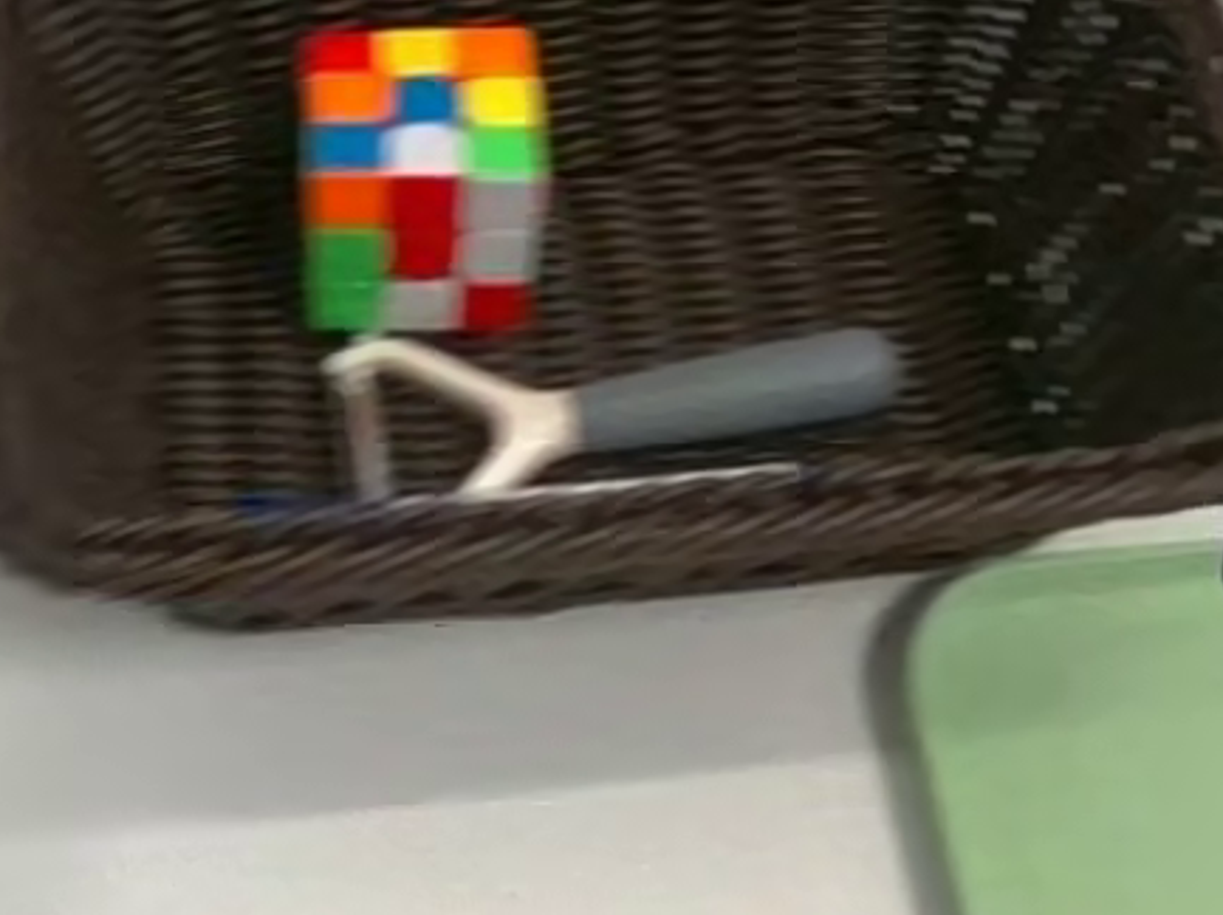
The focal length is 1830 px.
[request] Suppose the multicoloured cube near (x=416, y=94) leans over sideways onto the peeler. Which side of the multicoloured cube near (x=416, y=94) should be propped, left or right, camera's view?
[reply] Right.
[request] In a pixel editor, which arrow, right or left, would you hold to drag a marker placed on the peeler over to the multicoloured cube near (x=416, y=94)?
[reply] Left.
